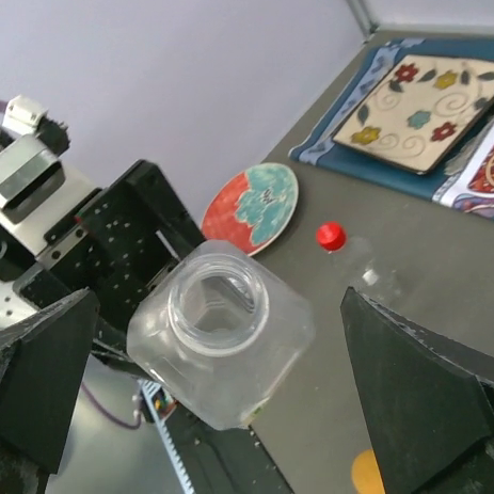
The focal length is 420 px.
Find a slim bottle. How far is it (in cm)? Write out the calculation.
Pixel: (352, 256)
Opposite edges: (344, 278), (372, 253)
Size in pixels = √((372 − 344)² + (278 − 253)²) = 38 px
Actual size ≈ 4.4 cm
Distance from the camera = focal length × actual size ÷ size in pixels = 420 × 4.4 ÷ 38 = 48.6 cm
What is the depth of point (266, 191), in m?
0.792
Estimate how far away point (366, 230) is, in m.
0.620
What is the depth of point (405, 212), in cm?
59.6
